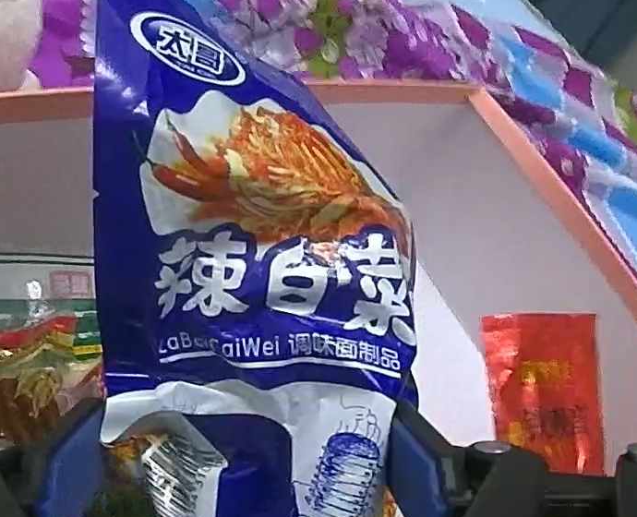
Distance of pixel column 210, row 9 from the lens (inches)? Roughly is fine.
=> 18 in
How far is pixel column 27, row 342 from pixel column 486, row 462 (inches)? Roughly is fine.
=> 10 in
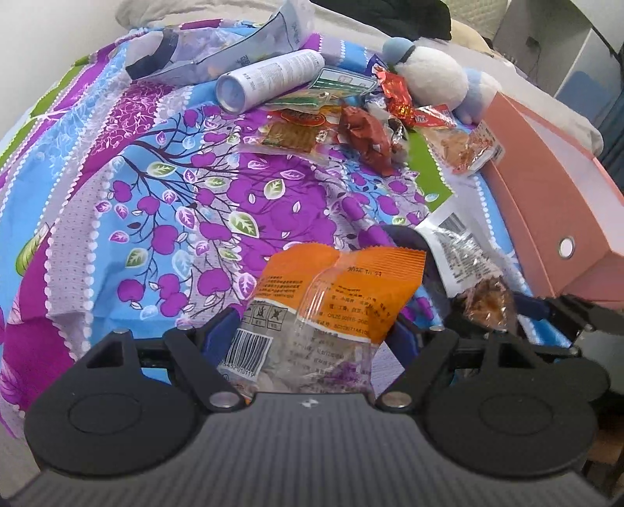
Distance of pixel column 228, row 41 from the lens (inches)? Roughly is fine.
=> 16 in
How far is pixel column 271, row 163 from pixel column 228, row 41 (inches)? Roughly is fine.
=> 12 in
